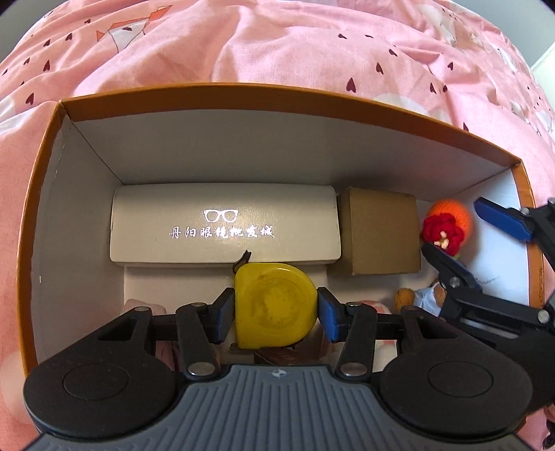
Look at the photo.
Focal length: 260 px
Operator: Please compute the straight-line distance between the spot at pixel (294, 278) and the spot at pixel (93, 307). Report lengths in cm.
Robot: 11.4 cm.
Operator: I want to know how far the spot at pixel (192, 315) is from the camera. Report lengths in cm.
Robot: 8.9 cm.
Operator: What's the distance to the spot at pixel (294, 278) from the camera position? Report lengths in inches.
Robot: 5.2 in.
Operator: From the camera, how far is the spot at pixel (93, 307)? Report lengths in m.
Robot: 0.111 m.
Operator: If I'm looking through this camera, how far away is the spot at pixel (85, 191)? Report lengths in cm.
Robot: 10.9 cm.
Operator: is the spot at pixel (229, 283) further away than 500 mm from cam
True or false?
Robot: False.
